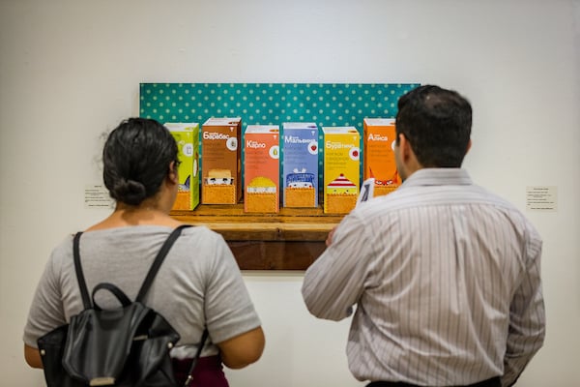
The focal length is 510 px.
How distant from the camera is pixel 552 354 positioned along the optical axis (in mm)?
2469

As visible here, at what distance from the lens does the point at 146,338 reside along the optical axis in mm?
1230

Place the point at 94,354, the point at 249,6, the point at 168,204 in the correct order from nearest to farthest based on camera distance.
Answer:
the point at 94,354
the point at 168,204
the point at 249,6

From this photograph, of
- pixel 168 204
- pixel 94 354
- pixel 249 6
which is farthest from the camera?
pixel 249 6

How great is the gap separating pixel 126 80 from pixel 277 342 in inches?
57.3

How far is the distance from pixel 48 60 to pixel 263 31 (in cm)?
105

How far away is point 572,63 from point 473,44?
1.61 ft

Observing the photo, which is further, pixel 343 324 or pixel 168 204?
pixel 343 324

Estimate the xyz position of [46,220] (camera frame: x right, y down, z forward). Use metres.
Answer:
(-1.20, 0.13, 2.50)

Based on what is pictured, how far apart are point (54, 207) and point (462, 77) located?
81.9 inches

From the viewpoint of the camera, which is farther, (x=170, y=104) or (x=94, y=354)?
(x=170, y=104)

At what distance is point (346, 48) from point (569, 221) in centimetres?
137

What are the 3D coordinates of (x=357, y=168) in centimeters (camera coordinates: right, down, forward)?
(30, -11, 223)

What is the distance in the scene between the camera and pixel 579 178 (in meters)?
2.46

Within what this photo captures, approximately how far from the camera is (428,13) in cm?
241

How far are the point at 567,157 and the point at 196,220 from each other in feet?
5.89

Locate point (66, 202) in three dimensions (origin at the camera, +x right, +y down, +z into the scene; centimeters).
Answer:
(-110, 5, 249)

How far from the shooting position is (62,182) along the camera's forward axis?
2.49 m

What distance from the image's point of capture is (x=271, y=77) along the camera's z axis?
7.95ft

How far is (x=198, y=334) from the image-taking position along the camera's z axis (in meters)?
1.35

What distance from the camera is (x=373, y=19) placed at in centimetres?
241

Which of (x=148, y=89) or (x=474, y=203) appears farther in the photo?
(x=148, y=89)

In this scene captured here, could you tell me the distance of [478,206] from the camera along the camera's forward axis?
4.35 feet
